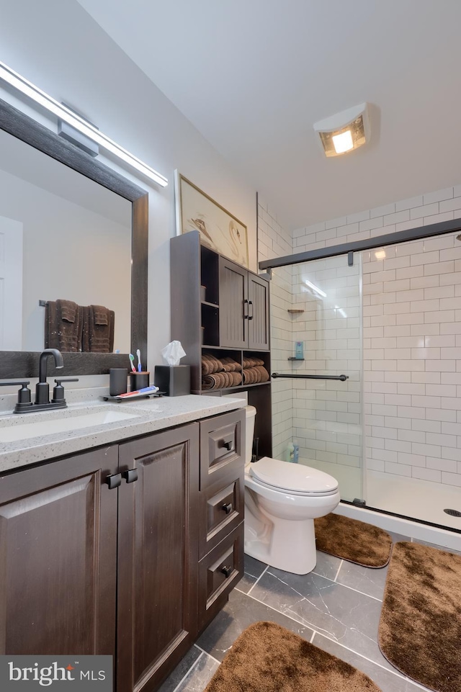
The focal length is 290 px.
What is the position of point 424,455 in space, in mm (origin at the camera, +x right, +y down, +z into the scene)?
(1763, 994, 2660)

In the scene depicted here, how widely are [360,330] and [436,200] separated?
145 centimetres

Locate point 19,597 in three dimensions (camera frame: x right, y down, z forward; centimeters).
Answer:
(-41, 49, 57)

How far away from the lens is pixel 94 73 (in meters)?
1.33

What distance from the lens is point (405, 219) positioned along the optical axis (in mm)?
2783

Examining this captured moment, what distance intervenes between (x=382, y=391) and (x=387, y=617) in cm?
191

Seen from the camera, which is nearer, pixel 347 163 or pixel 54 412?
pixel 54 412

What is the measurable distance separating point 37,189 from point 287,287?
2.06 m

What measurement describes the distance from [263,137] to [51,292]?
1.76m

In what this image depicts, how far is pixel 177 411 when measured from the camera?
1011 mm

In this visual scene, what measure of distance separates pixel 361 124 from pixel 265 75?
2.24 feet

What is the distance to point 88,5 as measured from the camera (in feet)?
4.20

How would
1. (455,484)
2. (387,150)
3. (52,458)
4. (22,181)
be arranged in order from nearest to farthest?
(52,458), (22,181), (387,150), (455,484)

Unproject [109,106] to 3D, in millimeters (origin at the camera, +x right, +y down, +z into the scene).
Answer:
(-577, -1138, 1394)

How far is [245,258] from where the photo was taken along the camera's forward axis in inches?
93.1

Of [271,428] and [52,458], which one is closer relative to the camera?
[52,458]

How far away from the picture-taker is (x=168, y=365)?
4.94 feet

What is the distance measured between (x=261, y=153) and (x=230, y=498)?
2274 mm

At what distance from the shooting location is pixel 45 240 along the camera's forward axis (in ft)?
3.80

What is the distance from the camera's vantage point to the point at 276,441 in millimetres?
2582

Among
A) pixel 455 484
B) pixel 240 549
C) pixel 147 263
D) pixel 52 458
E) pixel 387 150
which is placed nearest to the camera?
pixel 52 458

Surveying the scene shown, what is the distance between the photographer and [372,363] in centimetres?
295

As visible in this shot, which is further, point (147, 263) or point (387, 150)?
point (387, 150)
